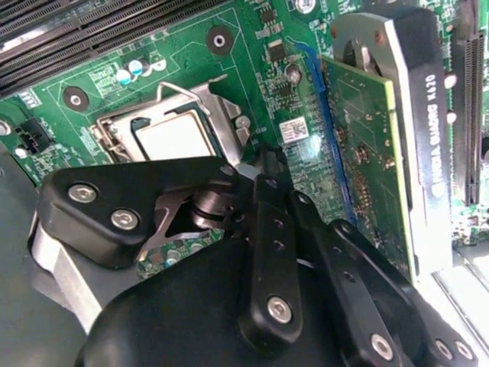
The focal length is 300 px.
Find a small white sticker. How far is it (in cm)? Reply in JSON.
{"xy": [293, 129], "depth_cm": 15.3}
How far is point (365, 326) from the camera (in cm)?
7.0
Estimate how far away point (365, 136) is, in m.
0.096
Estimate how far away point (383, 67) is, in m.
0.076
